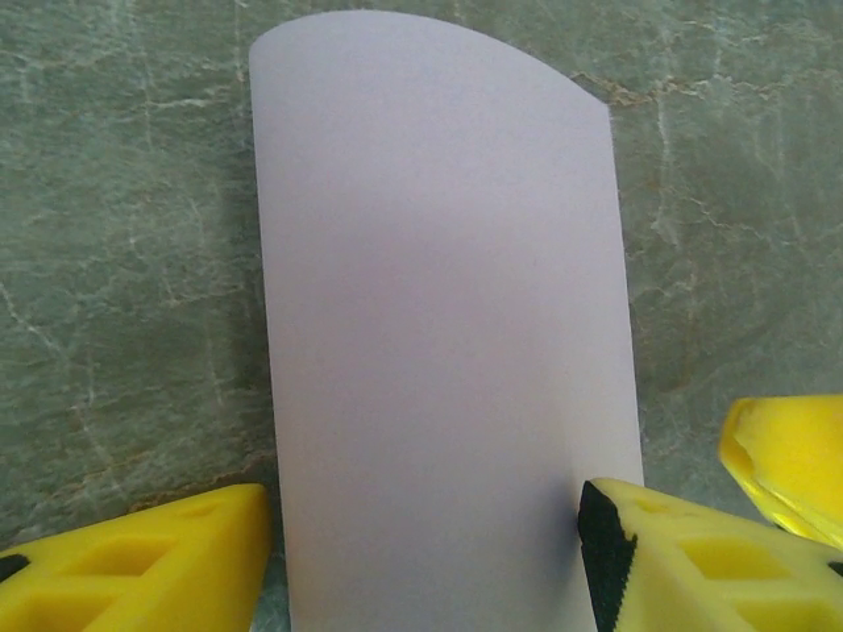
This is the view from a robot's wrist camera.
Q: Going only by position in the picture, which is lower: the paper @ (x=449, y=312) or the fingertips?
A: the fingertips
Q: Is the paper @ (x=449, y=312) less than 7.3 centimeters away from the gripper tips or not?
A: yes
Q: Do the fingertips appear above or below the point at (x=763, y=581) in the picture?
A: above
